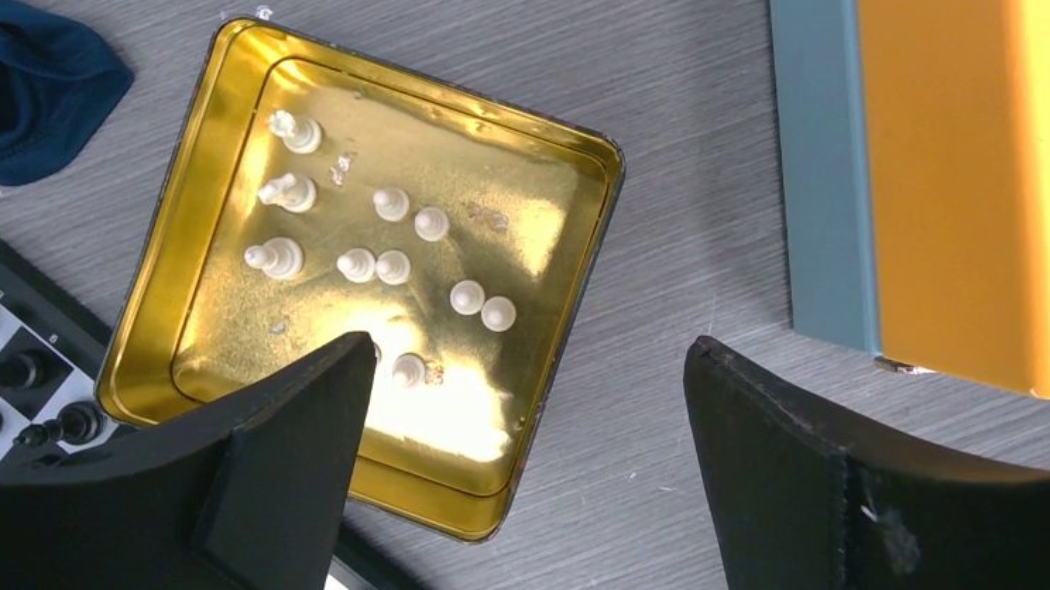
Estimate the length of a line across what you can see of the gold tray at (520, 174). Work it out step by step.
Actual span ≈ 17.7 cm
Opposite edges: (158, 207), (561, 348)
Span in the image = √((561 - 158)² + (348 - 207)²) = 427 px
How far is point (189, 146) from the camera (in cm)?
23.9
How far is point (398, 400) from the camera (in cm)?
28.7
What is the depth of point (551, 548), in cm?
29.1
